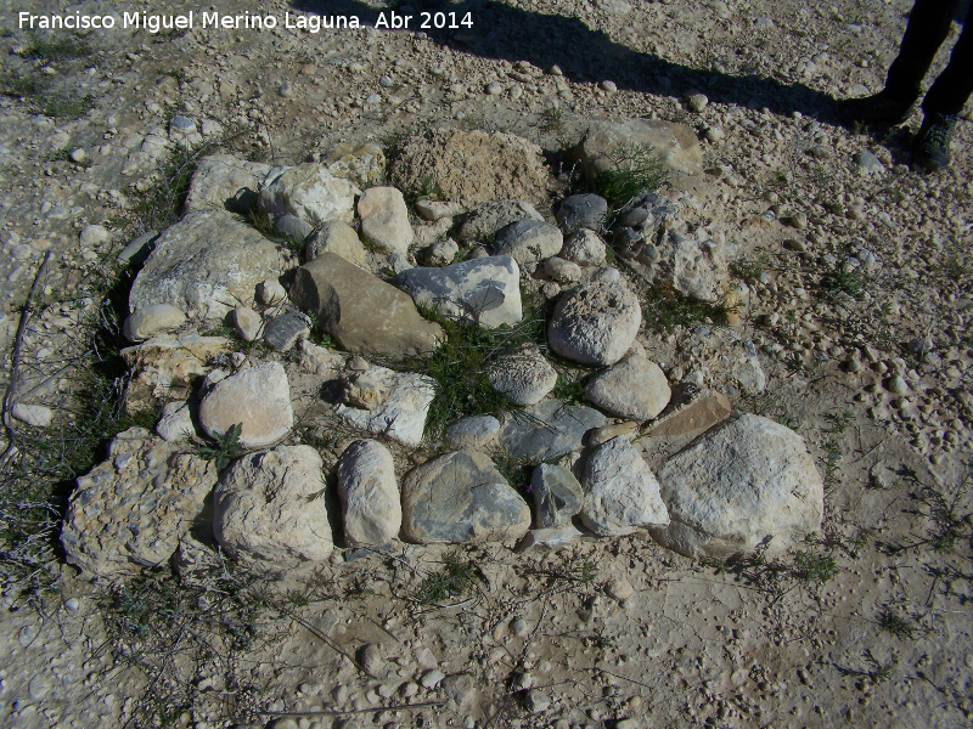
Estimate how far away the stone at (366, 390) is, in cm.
304.5
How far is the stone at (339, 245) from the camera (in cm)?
349.4
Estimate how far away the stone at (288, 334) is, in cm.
325.0
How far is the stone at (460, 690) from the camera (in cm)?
267.6
